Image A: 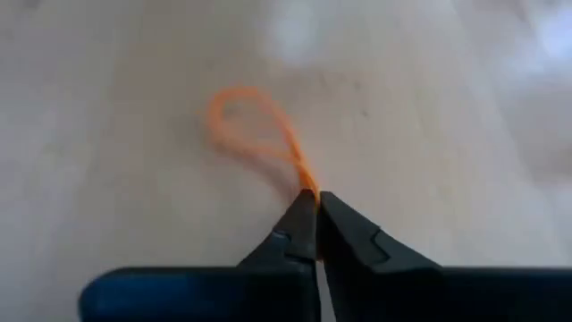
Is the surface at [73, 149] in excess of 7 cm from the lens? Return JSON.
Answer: {"result": true}
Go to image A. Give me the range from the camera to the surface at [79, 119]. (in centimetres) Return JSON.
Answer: {"result_cm": 12.1}
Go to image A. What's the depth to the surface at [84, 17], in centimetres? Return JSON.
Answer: {"result_cm": 14.6}
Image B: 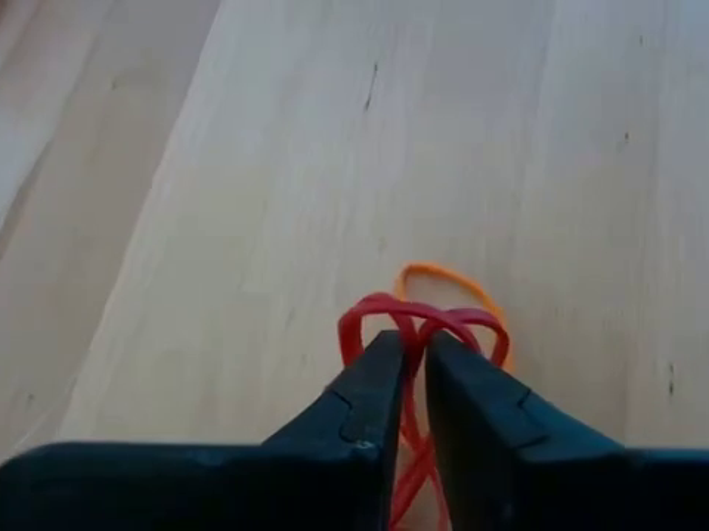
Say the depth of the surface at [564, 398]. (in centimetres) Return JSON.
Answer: {"result_cm": 15.1}
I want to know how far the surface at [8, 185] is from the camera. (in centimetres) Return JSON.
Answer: {"result_cm": 18.7}
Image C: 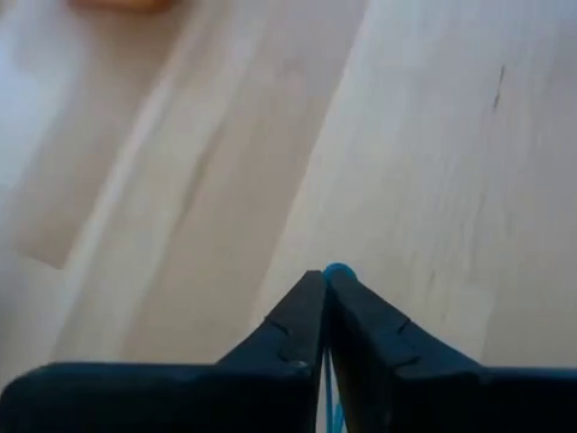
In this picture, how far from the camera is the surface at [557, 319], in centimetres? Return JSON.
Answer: {"result_cm": 14.4}
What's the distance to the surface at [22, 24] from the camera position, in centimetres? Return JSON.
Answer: {"result_cm": 21.5}
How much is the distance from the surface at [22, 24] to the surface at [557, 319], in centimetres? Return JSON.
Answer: {"result_cm": 29.6}
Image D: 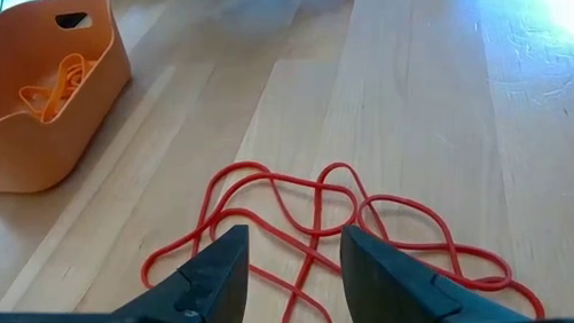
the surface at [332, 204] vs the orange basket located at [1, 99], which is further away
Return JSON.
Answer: {"result": "orange basket located at [1, 99]"}
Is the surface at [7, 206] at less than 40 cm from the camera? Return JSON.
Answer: {"result": true}
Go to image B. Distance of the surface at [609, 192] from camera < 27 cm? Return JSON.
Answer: {"result": true}
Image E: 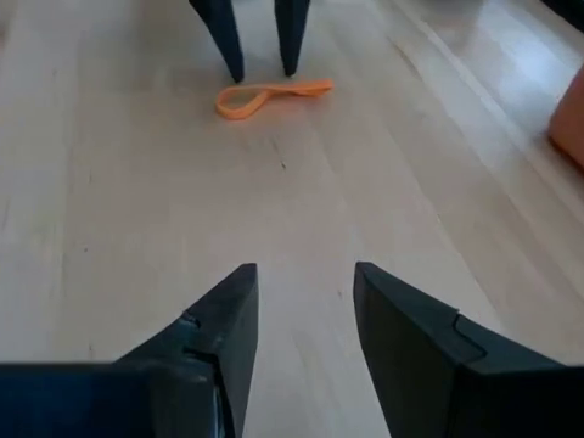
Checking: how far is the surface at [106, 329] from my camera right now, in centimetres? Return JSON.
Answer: {"result_cm": 16.1}
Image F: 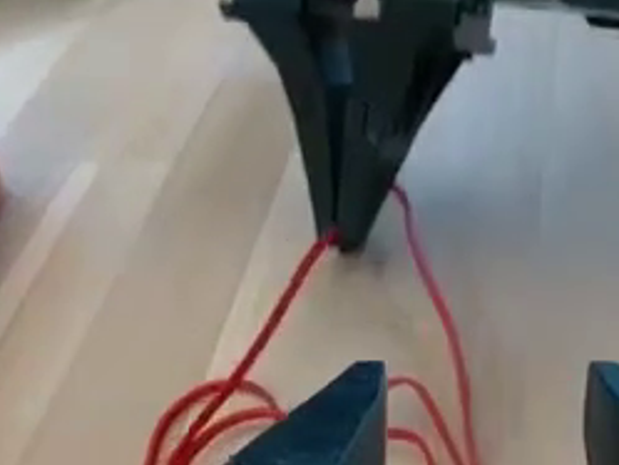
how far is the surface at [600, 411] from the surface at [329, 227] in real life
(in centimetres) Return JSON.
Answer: {"result_cm": 16.0}
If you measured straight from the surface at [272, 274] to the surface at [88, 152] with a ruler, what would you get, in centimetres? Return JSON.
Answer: {"result_cm": 11.7}
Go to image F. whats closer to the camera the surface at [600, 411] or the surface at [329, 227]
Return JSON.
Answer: {"result": "surface at [600, 411]"}
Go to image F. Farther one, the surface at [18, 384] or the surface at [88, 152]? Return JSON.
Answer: {"result": "surface at [88, 152]"}
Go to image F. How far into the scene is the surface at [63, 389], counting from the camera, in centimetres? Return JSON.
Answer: {"result_cm": 25.3}
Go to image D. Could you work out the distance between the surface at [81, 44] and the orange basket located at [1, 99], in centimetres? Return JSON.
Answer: {"result_cm": 7.3}
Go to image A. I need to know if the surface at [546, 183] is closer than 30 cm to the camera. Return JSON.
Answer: {"result": true}
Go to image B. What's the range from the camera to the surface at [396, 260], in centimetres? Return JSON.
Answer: {"result_cm": 16.9}
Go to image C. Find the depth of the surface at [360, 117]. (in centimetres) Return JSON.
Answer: {"result_cm": 17.8}
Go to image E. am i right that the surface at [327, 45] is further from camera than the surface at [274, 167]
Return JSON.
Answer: {"result": true}
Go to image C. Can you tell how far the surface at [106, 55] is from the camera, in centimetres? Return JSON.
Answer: {"result_cm": 20.1}
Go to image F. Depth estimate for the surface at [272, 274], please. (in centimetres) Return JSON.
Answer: {"result_cm": 26.2}
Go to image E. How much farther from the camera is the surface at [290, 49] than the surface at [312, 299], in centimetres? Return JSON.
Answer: {"result_cm": 8.9}
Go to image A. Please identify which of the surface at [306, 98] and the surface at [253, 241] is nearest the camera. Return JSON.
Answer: {"result": "surface at [253, 241]"}
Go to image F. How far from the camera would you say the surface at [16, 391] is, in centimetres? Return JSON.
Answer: {"result_cm": 25.8}
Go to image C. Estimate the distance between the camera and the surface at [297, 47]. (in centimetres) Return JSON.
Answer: {"result_cm": 19.3}
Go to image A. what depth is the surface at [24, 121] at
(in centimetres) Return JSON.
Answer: {"result_cm": 11.7}
